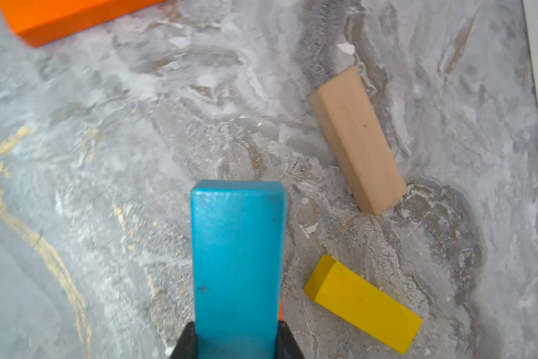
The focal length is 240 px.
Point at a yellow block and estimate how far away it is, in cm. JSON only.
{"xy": [335, 287], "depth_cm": 16.3}
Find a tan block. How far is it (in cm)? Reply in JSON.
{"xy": [340, 103], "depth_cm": 15.1}
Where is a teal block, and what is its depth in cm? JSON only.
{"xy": [237, 210], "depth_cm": 7.0}
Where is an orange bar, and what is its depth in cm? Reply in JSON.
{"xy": [43, 18], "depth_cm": 11.5}
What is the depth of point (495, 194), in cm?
20.2
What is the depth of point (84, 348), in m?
0.147
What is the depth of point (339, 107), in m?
0.151
